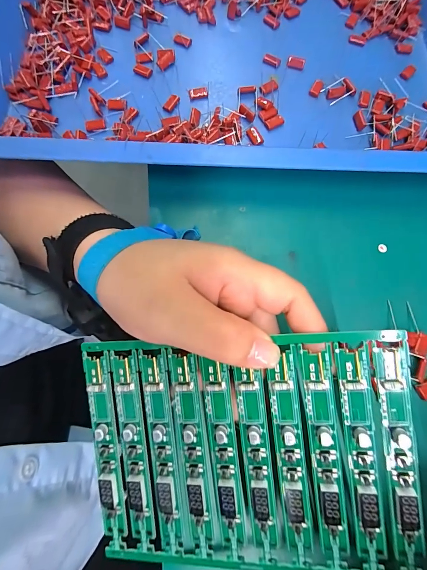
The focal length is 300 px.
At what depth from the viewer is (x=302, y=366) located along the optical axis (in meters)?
0.154

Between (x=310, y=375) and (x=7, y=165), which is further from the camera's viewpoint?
(x=7, y=165)

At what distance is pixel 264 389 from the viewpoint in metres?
0.161

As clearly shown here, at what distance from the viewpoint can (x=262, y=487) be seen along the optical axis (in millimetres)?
168

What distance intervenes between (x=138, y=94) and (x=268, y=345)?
23.2 cm

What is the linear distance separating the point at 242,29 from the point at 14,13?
0.206 meters

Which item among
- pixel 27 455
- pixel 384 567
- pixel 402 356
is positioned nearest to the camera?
pixel 402 356

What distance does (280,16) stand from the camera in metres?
0.251

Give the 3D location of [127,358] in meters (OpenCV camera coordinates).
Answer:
(-0.045, 0.036, 0.175)

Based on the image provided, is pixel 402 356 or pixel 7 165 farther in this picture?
pixel 7 165

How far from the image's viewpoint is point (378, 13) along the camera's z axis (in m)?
0.252

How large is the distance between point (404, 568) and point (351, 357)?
0.337 ft

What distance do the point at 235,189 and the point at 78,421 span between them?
0.697ft

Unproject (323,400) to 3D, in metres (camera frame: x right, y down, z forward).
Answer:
(0.054, 0.052, 0.154)

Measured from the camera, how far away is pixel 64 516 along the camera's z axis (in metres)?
0.227

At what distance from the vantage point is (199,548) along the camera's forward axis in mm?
188

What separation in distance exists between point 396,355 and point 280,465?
0.258 feet

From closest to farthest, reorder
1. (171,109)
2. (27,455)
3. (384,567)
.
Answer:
(384,567) < (27,455) < (171,109)

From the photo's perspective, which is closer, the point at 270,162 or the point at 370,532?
the point at 370,532

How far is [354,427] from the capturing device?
154 millimetres

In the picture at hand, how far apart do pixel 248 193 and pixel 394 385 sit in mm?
159

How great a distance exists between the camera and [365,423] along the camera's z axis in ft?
0.500

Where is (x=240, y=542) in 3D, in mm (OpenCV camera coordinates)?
(16, 128, 181)
